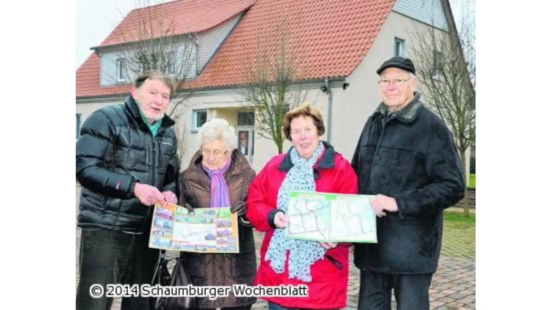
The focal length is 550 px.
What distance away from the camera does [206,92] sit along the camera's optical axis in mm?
3221

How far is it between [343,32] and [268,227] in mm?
1299

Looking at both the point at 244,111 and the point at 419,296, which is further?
the point at 244,111

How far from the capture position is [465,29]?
2.96 m

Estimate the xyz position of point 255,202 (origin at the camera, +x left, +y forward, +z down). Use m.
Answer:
(0.09, 2.54, 0.22)

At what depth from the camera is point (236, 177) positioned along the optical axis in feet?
8.59

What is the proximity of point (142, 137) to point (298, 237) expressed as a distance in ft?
2.88

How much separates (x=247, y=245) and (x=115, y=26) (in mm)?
1552

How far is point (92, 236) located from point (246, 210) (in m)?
0.75

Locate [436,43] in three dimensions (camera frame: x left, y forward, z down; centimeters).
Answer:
(-89, 301, -61)

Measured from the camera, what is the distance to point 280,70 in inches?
124

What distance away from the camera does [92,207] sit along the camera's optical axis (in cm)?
260

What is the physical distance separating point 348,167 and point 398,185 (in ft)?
0.80

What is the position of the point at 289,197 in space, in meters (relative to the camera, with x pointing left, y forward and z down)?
(-0.07, 2.52, 0.20)

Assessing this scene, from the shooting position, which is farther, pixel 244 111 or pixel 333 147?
pixel 244 111

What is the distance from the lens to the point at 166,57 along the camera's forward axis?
310 cm

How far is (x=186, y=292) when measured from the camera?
2.67m

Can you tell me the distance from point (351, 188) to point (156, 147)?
37.7 inches

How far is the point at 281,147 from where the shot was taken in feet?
9.00

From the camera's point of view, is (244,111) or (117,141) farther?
(244,111)

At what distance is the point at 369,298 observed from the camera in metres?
2.54
